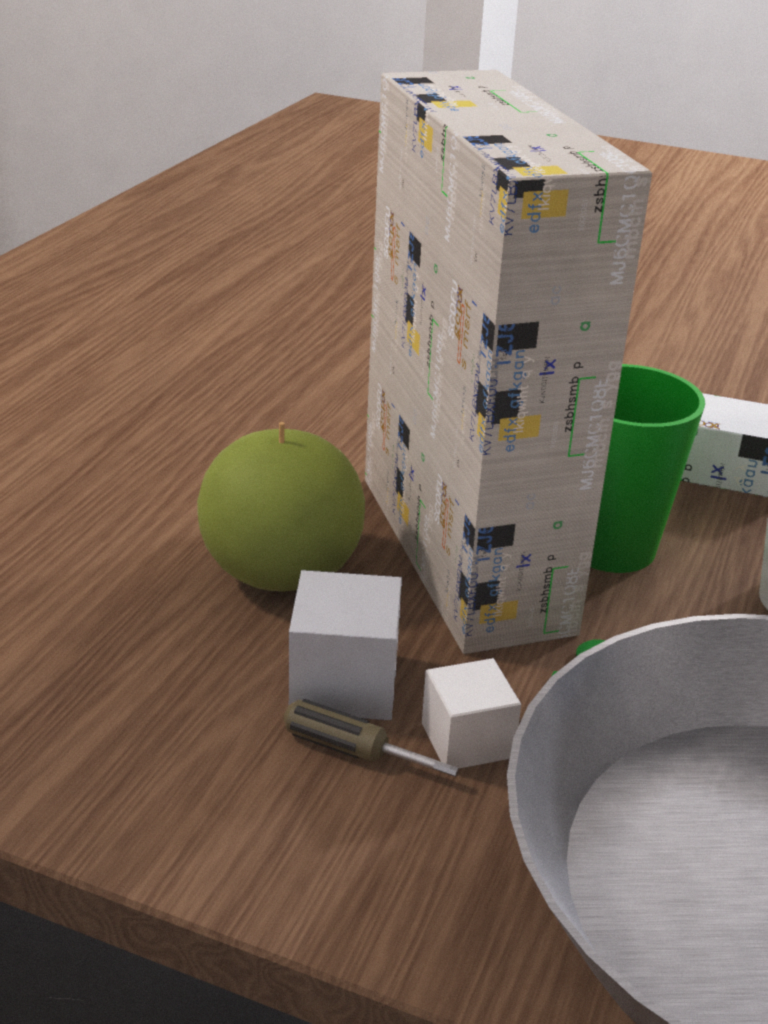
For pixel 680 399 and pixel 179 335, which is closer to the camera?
pixel 680 399

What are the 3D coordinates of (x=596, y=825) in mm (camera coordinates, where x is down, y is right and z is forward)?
(125, 85, 507)

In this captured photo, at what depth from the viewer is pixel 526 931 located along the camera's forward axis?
46.6cm

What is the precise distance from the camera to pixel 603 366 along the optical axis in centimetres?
53.8

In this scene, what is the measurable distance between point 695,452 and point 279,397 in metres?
0.264

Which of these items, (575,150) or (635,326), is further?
(635,326)

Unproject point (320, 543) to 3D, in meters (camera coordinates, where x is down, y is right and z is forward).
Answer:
(0.015, -0.030, 0.601)

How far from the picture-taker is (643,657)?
549mm

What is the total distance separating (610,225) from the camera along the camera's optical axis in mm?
503

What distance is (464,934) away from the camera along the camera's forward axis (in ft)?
1.523

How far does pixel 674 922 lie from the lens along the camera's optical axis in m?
0.468

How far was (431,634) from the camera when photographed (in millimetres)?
615

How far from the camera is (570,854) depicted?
0.494 metres

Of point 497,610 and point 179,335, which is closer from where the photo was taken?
point 497,610

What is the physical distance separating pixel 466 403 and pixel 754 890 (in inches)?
9.05

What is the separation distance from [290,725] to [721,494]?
0.324 metres

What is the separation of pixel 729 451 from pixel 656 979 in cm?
36.2
